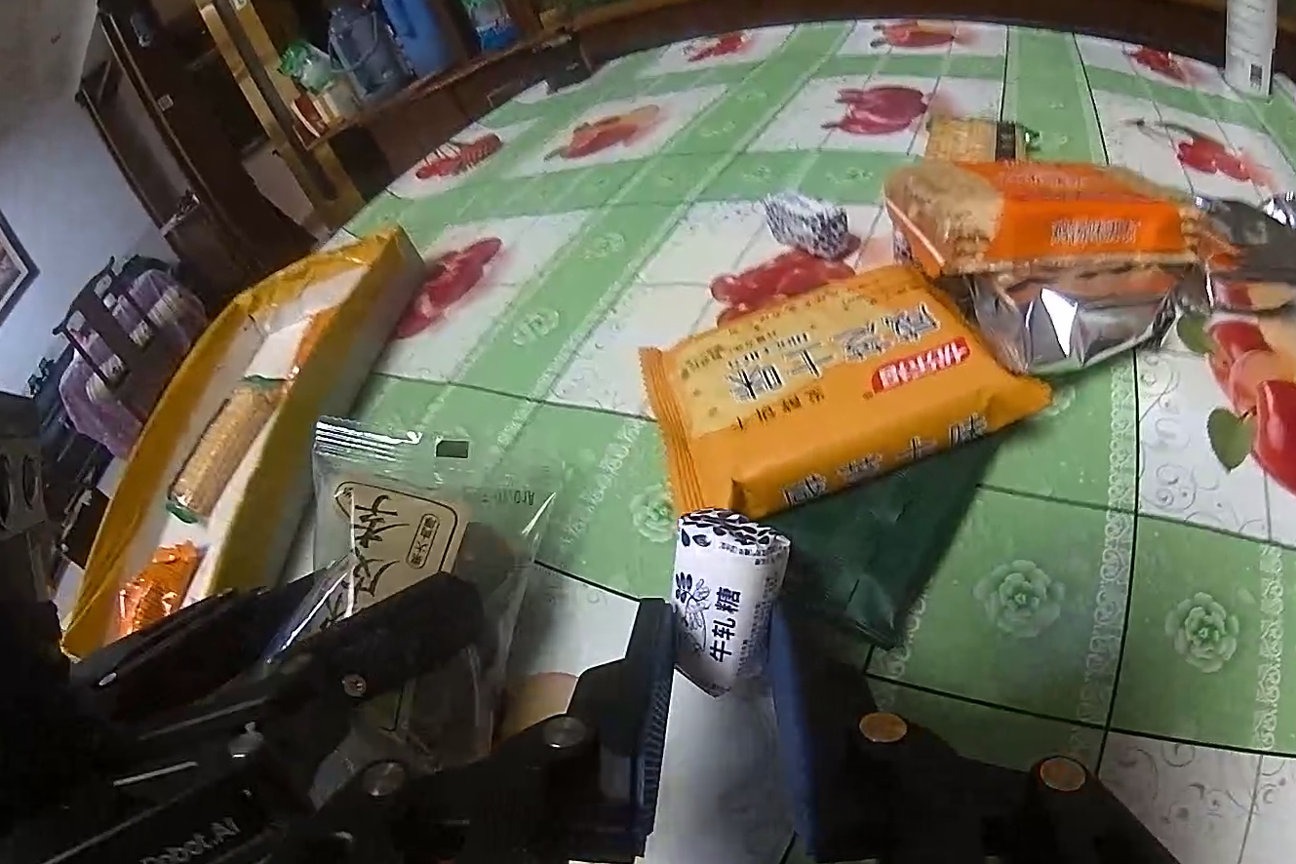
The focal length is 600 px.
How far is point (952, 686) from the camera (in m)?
0.122
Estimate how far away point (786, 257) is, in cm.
23.1
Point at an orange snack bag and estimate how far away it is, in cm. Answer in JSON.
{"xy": [833, 386], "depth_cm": 14.9}
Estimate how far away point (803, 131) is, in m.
0.309
